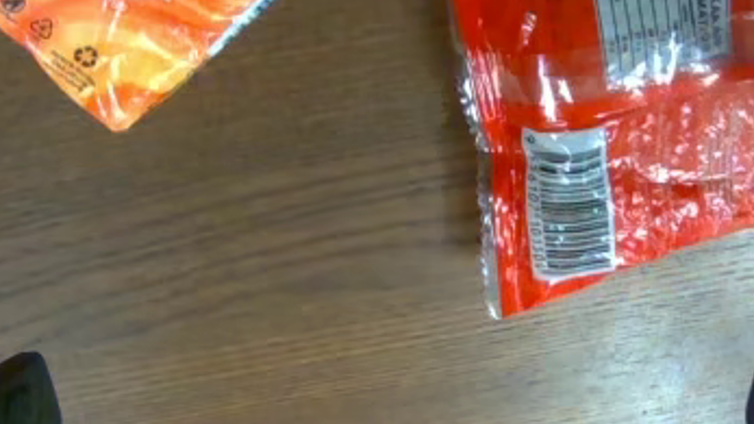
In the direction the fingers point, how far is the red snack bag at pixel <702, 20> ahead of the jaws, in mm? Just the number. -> 89
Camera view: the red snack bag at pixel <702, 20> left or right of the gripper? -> right
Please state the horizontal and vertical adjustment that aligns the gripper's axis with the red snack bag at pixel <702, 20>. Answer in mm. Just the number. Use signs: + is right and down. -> (69, -25)
